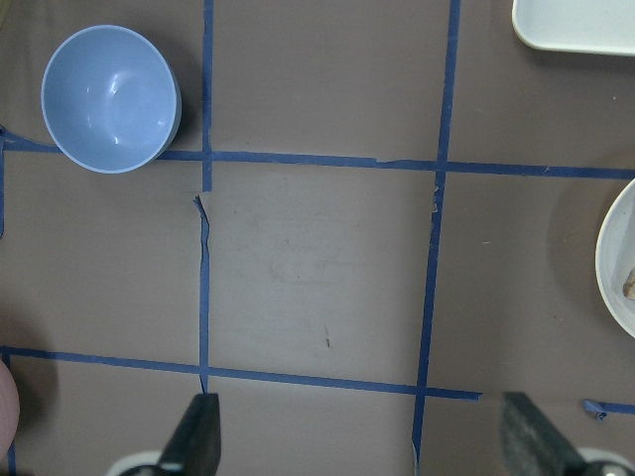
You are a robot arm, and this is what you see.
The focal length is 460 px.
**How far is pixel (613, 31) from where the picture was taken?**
roughly 0.420 meters

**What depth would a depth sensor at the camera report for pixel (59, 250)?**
roughly 0.510 meters

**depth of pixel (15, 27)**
roughly 0.478 meters

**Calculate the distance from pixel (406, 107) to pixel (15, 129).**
roughly 0.416 meters

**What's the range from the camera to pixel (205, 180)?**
roughly 0.481 meters

